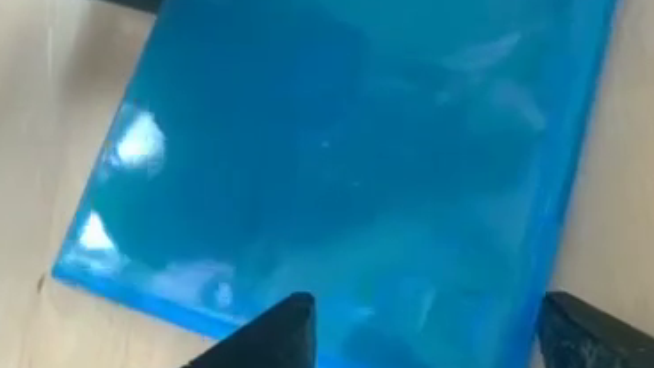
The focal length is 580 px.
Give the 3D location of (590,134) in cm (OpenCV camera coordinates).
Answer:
(5.8, -1.1, 12.2)

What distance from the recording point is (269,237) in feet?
0.45

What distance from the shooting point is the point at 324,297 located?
4.91 inches

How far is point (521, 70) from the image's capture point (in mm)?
125

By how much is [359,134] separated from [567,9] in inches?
2.12

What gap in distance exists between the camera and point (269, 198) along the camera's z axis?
141 mm

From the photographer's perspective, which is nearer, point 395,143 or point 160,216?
point 395,143

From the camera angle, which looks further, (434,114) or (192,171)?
(192,171)

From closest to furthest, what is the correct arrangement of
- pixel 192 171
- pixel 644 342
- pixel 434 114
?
pixel 644 342, pixel 434 114, pixel 192 171

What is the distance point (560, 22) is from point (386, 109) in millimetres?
43

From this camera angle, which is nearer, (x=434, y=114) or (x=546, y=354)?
(x=546, y=354)

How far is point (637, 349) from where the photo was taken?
7.5cm

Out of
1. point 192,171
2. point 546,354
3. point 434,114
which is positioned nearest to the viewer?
point 546,354

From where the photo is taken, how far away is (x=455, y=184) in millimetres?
122

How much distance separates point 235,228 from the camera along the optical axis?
14.3 centimetres

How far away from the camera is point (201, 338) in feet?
0.50

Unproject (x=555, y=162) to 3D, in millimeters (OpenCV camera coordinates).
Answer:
(47, -4, 116)

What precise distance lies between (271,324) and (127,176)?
8.9cm

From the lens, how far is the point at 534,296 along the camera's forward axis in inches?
4.28

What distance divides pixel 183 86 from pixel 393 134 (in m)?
0.07

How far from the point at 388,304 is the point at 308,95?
0.186 ft

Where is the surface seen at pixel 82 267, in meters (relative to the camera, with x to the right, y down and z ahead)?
(-0.067, 0.023, 0.163)
